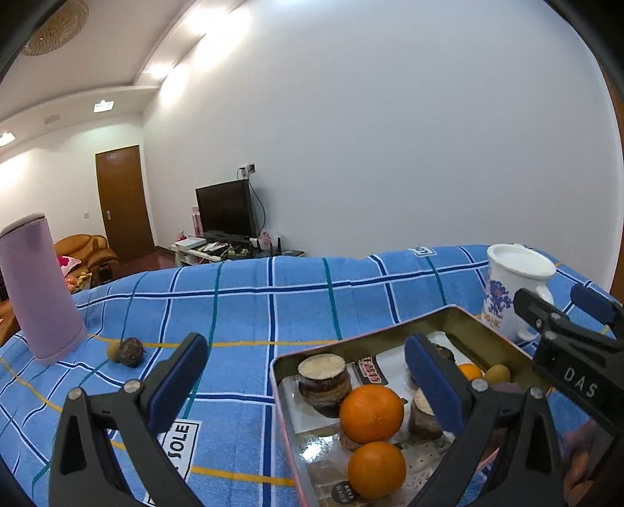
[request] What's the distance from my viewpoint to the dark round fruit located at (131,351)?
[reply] It's about 22.2 centimeters away.
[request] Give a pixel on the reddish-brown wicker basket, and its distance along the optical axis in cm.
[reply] I can't see the reddish-brown wicker basket here.
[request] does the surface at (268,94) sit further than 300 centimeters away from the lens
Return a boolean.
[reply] False
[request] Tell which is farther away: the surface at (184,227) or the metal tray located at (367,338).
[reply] Looks like the surface at (184,227).
